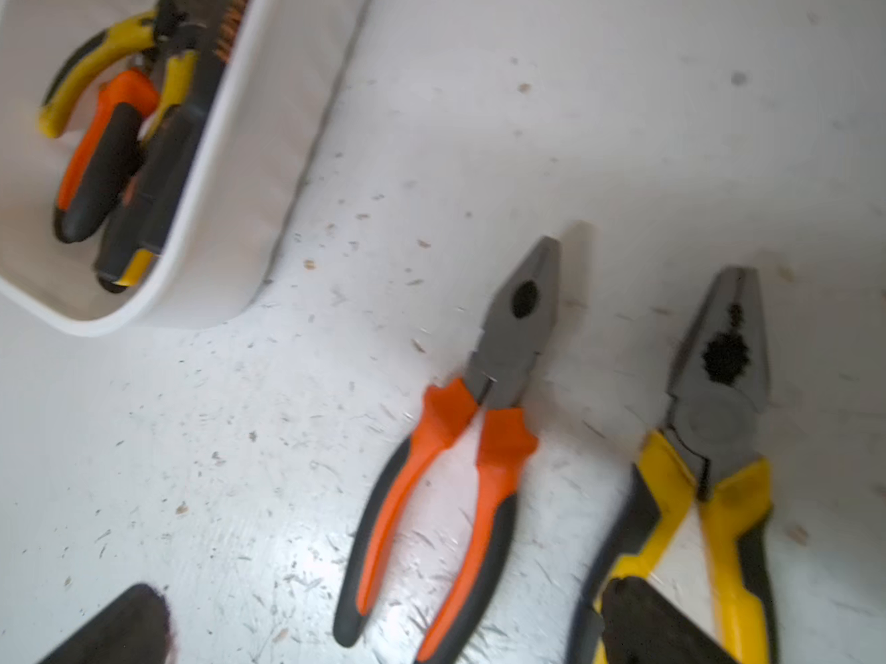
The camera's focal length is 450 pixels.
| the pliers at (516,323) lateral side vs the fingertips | right |
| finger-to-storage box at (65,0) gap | 331mm |
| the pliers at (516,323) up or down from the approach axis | up |
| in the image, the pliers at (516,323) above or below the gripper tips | above |
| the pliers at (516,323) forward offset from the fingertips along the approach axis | 82mm |
